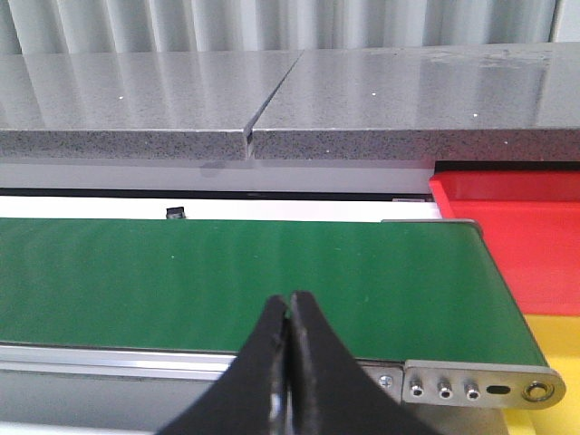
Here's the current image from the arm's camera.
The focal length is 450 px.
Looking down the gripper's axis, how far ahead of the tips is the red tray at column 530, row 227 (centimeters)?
The red tray at column 530, row 227: 34.9 cm.
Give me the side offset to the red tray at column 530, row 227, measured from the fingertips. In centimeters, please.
25.6 cm to the right.
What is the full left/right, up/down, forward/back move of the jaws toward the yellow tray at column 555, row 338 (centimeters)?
Shift 18.9 cm to the right, 13.2 cm down and 17.4 cm forward.
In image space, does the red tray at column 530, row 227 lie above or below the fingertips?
In the shot, the red tray at column 530, row 227 is above the fingertips.
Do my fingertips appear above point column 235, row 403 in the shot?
Yes.
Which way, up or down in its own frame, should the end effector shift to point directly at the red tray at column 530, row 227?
To aim directly at the red tray at column 530, row 227, the end effector must shift, in its own frame, down.
